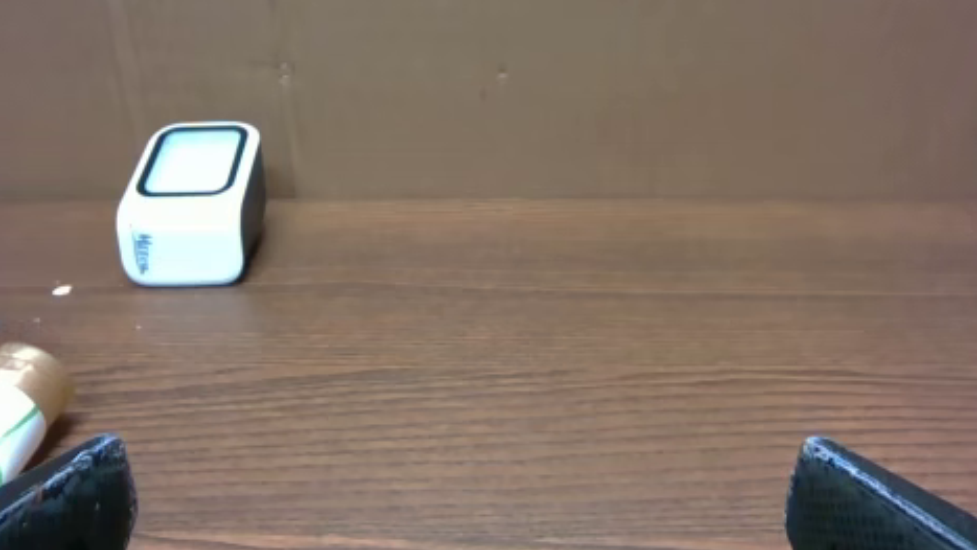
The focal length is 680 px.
- In 3D, how far are the fingertips from the white barcode scanner seen at (195,197)?
- 0.444 metres.
